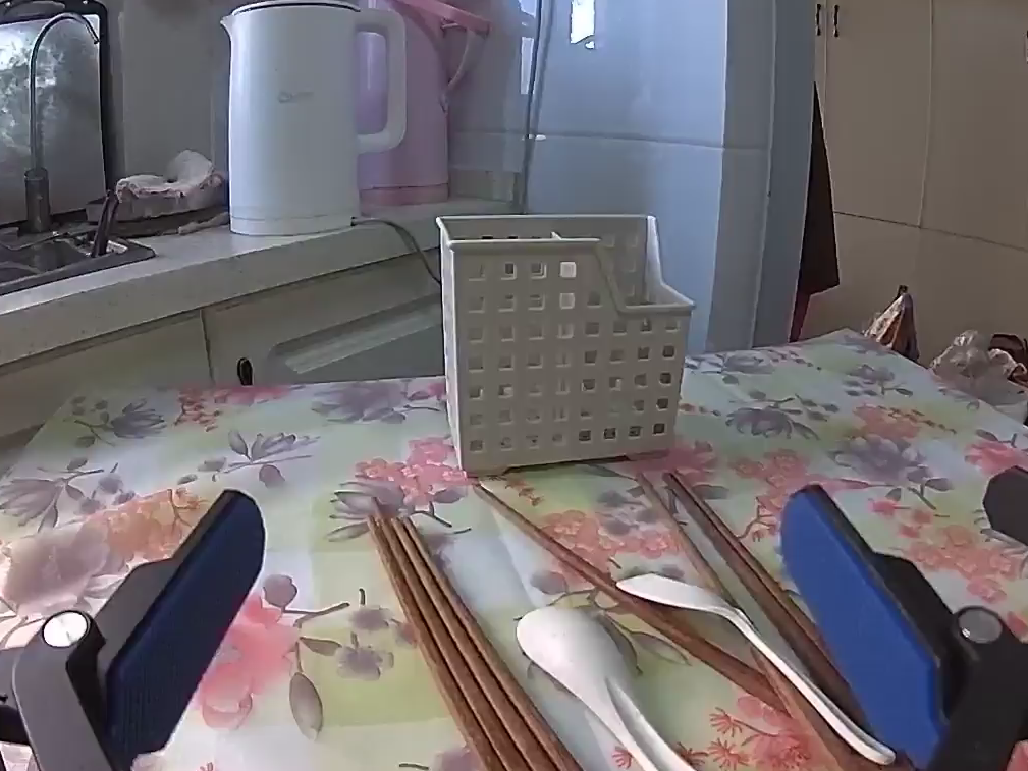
Determine the physical width of the basket @ (x=567, y=332).
(A) 0.07 m
(B) 0.15 m
Answer: (B) 0.15 m
How much distance separates the camera from the white kettle?
(A) 0.60 m
(B) 2.40 m
(C) 4.83 m
(D) 1.20 m
Answer: (A) 0.60 m
how far away is the white spoon @ (x=562, y=640) from the camera in this shot
(A) 0.24 m
(B) 0.44 m
Answer: (A) 0.24 m
